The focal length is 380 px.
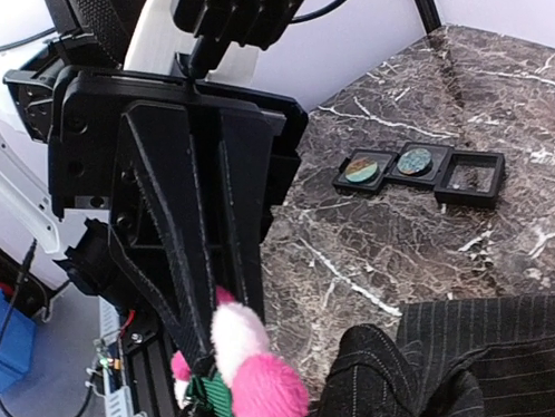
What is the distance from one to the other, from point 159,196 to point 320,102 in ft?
2.085

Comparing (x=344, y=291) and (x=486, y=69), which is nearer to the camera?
(x=344, y=291)

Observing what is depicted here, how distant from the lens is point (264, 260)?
47.3 centimetres

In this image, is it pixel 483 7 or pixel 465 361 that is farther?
pixel 483 7

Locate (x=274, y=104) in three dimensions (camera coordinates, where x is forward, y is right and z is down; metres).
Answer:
(0.155, -0.001, -0.043)

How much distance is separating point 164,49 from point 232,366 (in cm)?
10.7

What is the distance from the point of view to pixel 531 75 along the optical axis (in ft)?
1.507

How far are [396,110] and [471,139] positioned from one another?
0.491 ft

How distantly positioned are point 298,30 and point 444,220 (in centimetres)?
43.2

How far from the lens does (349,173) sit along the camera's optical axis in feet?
1.592

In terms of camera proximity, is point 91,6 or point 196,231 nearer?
point 196,231

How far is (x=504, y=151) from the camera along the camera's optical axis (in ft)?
1.303

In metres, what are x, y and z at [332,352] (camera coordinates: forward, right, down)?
(0.341, 0.052, 0.136)

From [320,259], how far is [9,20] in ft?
1.951

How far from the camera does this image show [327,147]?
574 mm

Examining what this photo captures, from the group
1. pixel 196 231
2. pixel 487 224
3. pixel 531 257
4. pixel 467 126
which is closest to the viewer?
pixel 196 231

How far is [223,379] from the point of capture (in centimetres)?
8.3

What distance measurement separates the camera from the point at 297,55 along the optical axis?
0.644m

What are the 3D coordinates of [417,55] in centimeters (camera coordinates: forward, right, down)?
(64.4, 25.9, -28.9)

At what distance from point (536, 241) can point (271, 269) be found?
0.985ft

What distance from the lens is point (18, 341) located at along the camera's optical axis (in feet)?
1.922

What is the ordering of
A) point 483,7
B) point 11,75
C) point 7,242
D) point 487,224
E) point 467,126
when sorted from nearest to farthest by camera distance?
point 11,75 → point 487,224 → point 467,126 → point 483,7 → point 7,242

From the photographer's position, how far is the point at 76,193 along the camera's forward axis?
0.442 ft
